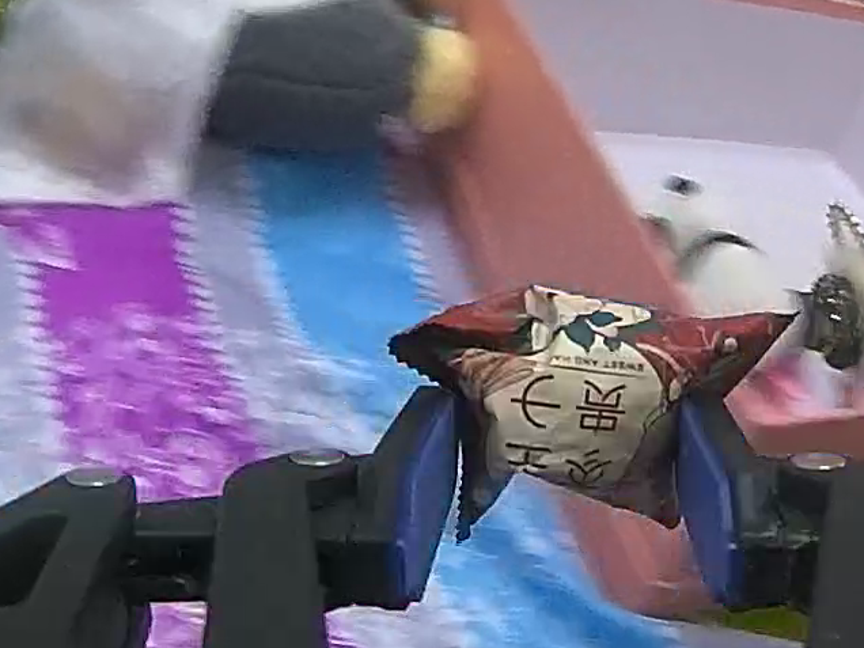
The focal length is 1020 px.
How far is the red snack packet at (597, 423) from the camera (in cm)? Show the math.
Actual size ≈ 3.2 cm
Edges: (589, 298), (603, 499)
Size in the image = sqrt((603 - 589)^2 + (499 - 298)^2) = 201 px
Depth = focal length * actual size / size in the image = 1020 * 3.2 / 201 = 16.2 cm
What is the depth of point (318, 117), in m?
0.480
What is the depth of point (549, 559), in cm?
35.8
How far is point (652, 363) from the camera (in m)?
0.151
